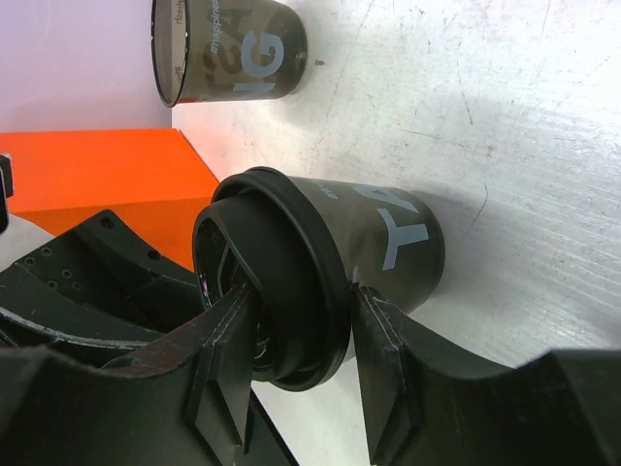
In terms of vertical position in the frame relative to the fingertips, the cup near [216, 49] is further up.
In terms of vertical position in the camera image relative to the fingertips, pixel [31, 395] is further down.
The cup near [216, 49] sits 15.8 cm from the gripper's fingertips.
